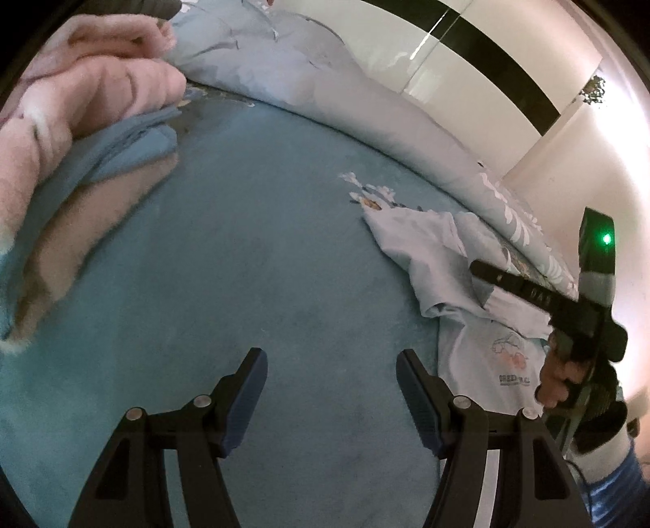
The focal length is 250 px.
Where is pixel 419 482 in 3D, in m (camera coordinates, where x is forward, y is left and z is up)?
(0.124, -0.062, -0.137)

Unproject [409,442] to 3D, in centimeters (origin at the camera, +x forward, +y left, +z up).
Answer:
(14.1, -5.5, -10.9)

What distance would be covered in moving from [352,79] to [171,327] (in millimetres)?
768

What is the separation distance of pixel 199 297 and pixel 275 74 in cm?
43.1

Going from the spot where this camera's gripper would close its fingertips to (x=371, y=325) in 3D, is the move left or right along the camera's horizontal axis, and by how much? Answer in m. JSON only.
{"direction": "right", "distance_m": 0.032}

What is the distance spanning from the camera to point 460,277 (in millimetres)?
250

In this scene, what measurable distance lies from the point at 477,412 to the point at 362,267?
6.46 inches

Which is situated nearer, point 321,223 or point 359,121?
point 321,223

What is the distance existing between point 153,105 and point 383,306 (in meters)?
0.24

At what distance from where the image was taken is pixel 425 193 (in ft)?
1.28

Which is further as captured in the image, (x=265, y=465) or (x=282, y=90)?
(x=282, y=90)

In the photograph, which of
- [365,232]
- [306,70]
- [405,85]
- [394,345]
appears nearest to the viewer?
[394,345]

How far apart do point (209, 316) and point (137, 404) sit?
69 millimetres

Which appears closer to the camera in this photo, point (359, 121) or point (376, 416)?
point (376, 416)

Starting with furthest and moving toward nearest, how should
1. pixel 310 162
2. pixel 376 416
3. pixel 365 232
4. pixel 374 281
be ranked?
pixel 310 162, pixel 365 232, pixel 374 281, pixel 376 416

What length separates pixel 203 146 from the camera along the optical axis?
218mm

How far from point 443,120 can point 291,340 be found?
1816 mm

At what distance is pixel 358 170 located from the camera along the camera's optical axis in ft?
1.08

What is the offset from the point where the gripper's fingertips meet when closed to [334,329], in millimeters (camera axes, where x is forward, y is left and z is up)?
(39, -4, 4)

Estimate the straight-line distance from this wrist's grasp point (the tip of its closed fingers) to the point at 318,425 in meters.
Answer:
0.05

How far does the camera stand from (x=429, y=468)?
0.13m

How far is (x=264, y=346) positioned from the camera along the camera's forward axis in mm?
141

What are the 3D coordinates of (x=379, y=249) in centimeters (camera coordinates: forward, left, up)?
(24.3, -5.0, 3.4)

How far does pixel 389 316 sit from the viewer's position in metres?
0.20

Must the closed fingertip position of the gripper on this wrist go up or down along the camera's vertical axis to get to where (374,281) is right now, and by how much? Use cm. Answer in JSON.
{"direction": "up", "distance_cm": 3.8}

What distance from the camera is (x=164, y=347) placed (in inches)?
4.40

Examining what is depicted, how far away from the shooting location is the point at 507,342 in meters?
0.25
